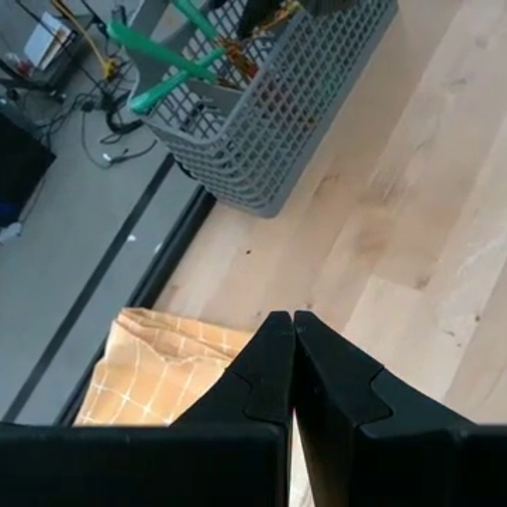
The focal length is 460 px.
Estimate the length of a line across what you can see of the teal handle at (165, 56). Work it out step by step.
Actual span ≈ 10.4 cm
Opposite edges: (108, 27), (213, 81)
Span in the image = √((213 − 108)² + (81 − 27)²) = 118 px
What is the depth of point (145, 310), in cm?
46.0
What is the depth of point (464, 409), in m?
0.325
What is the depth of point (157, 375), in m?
0.437
